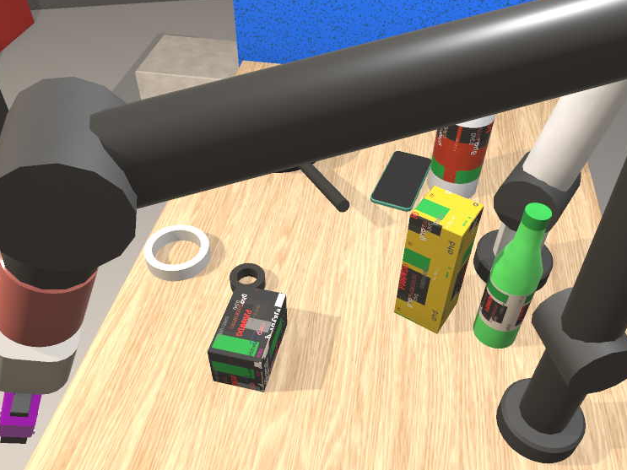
Work out which of the box at pixel (248, 337) and the phone at pixel (401, 180) is closer to the camera.
Answer: box
How far is point (397, 153) from me, looking through this camera? I need it in centimetres. Just the number.
Answer: 112.6
In this picture, how far from the camera is point (214, 282)? I need it in centimetres. Just the number.
Answer: 90.4
does point (568, 396) sit further than 92cm away from the lens
Answer: No
Find the depth of point (522, 278). I need it in centimetres. Just the number.
Answer: 72.1
What's the camera's distance to point (618, 246)? I need it in centimetres. Just the number.
Answer: 48.4
Distance of point (353, 141) from the lens? I need it in centimetres. Just the number.
Answer: 32.8
Say the depth of point (143, 224). I need it in centimetres. Just the number.
Answer: 211.4
